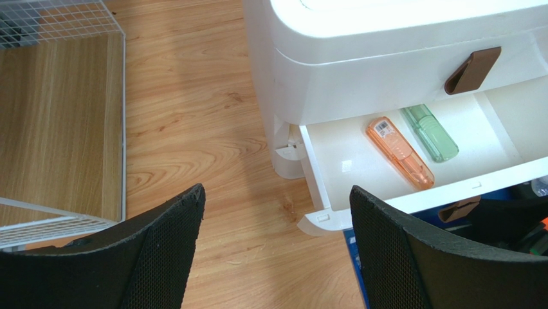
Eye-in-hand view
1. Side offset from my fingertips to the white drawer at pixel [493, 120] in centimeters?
right by 23.6
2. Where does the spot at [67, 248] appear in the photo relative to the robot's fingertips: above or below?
below
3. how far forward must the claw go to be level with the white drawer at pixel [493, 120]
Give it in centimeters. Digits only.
14.5
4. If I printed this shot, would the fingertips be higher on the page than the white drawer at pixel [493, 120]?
no
